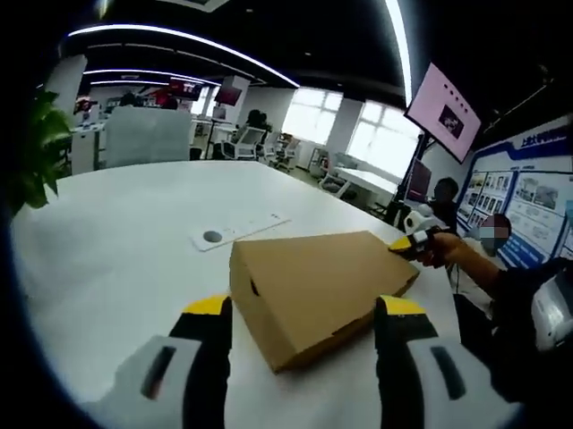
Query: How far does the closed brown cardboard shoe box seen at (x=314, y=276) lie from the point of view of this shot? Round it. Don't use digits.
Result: twenty-one centimetres
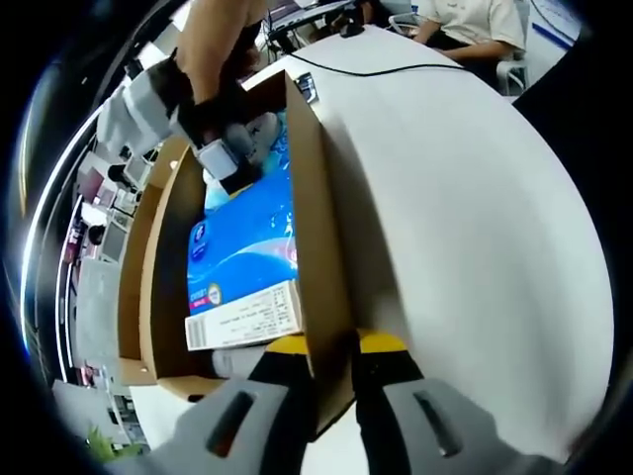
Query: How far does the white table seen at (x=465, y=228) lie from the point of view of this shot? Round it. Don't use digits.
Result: fourteen centimetres
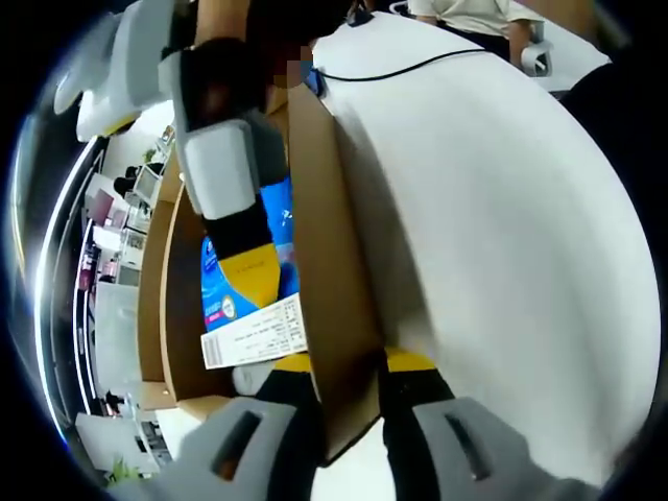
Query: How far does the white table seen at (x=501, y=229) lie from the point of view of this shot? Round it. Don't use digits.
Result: thirteen centimetres
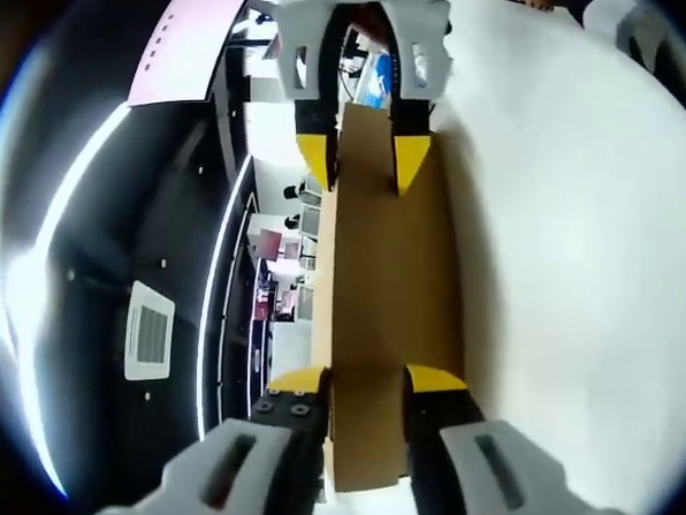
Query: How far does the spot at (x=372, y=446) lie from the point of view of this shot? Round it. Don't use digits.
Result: eleven centimetres
